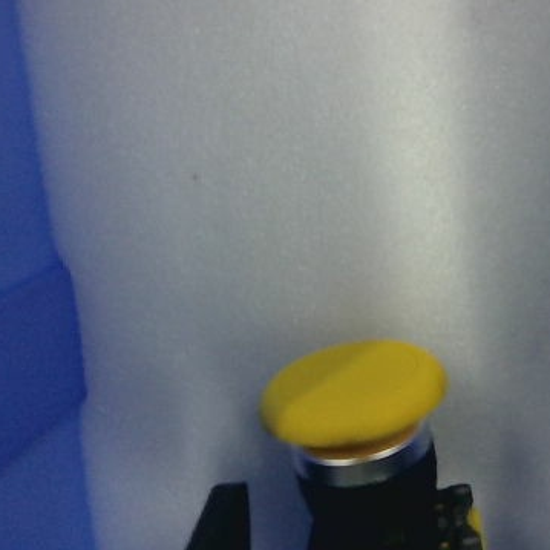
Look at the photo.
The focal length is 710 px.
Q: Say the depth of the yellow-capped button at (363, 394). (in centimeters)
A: 14.7
